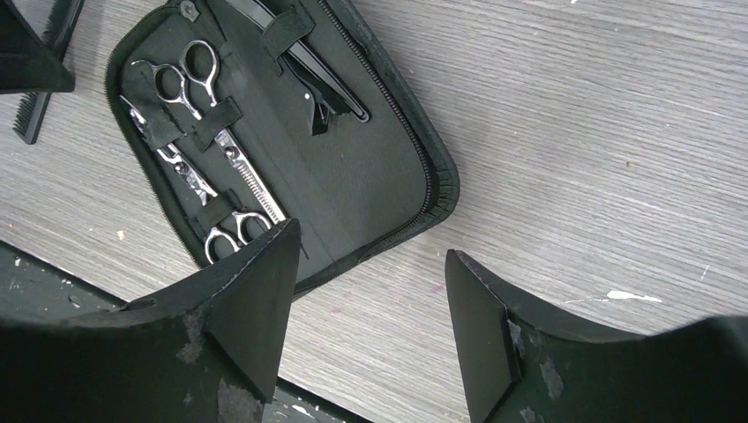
What about the black comb located at (29, 109), within 40 cm of the jaw tips? Return JSON.
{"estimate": true}
